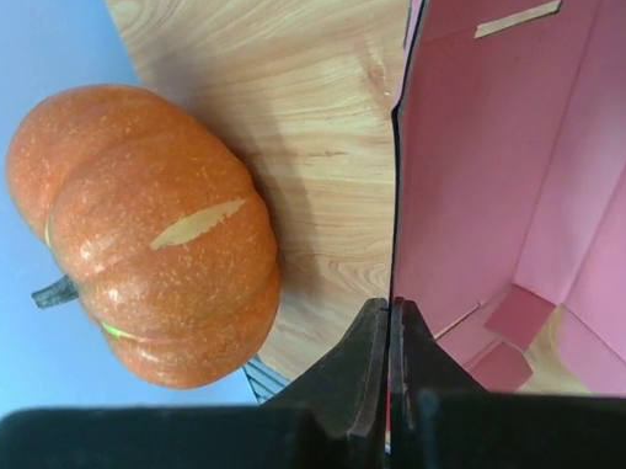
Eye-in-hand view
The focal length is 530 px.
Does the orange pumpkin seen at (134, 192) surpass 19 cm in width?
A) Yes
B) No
B
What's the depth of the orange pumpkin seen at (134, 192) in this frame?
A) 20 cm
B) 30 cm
B
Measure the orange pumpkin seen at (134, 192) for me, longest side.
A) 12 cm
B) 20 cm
B
